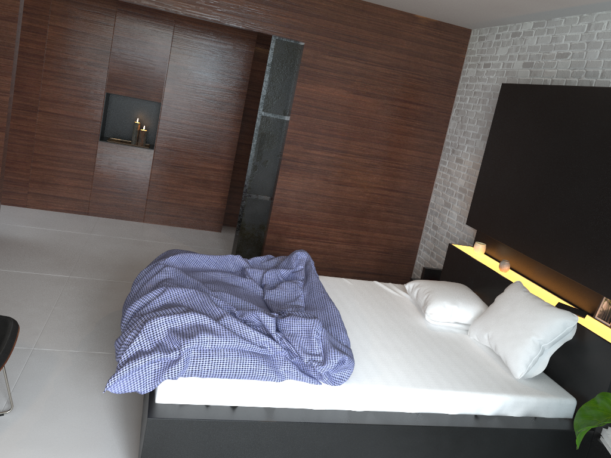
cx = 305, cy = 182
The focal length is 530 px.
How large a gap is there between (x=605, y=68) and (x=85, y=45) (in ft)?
14.8

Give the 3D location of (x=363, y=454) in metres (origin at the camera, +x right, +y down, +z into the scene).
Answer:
(0.25, 1.19, 2.30)

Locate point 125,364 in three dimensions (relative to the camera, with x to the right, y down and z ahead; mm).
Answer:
(-710, 719, 2074)

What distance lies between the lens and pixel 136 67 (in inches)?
210

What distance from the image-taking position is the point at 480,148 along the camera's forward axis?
4.41m

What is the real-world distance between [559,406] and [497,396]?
369 millimetres

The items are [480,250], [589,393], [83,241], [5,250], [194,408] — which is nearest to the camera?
[194,408]

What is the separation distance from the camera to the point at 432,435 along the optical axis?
7.76ft

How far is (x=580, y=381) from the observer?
2726 mm

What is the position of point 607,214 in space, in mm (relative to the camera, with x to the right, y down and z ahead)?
(1638, 179, 2863)

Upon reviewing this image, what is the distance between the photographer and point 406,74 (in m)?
4.75

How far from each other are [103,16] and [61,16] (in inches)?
15.0

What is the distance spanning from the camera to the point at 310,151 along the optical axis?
4.68m

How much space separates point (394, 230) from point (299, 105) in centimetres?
152

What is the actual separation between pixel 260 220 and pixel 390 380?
8.29 feet

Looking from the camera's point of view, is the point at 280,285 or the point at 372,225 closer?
the point at 280,285

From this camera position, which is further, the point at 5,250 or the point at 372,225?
the point at 372,225

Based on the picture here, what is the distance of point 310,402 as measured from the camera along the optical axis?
229cm

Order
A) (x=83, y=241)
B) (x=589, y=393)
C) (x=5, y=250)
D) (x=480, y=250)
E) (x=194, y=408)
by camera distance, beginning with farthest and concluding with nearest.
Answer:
1. (x=83, y=241)
2. (x=5, y=250)
3. (x=480, y=250)
4. (x=589, y=393)
5. (x=194, y=408)

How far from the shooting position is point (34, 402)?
97.7 inches

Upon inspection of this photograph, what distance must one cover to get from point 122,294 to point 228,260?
102cm

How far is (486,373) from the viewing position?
276 centimetres

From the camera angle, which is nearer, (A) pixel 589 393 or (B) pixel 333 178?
(A) pixel 589 393
